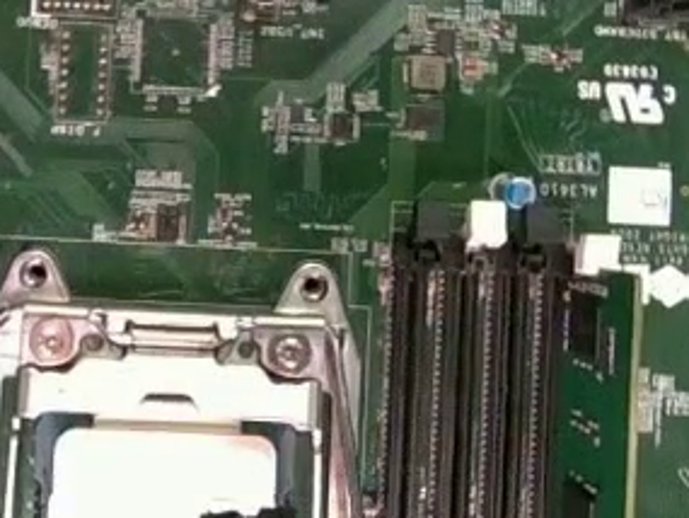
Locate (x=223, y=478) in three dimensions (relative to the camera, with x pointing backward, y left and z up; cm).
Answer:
(-18.8, 2.4, -4.2)

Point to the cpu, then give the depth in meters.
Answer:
(148, 497), 0.185 meters

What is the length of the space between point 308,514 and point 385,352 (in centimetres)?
3.5

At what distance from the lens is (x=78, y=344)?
0.18 meters

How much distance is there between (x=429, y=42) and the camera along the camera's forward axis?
0.20 m

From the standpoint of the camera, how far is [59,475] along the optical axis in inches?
7.15

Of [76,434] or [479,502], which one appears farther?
[479,502]

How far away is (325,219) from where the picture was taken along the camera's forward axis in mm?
197

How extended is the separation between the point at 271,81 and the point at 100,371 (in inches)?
2.64

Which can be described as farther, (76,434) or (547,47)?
(547,47)

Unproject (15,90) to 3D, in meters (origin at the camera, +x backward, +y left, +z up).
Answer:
(-0.184, 0.066, 0.033)

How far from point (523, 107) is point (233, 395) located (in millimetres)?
83

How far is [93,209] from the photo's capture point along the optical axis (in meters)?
0.19

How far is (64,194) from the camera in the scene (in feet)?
0.61

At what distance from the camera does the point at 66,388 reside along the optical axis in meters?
0.18

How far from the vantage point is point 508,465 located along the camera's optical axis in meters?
0.20

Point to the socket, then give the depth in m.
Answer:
(155, 347), 0.187 m
